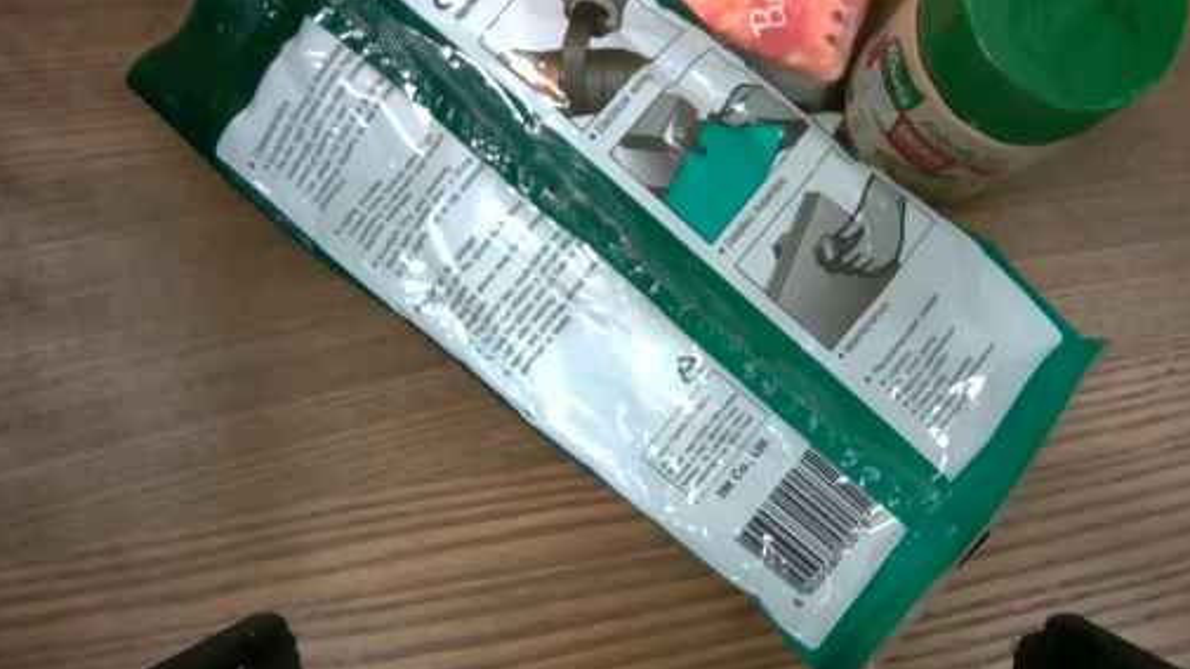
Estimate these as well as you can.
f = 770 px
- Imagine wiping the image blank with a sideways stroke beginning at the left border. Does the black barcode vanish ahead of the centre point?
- No
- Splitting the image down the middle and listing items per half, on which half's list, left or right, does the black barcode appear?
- Right
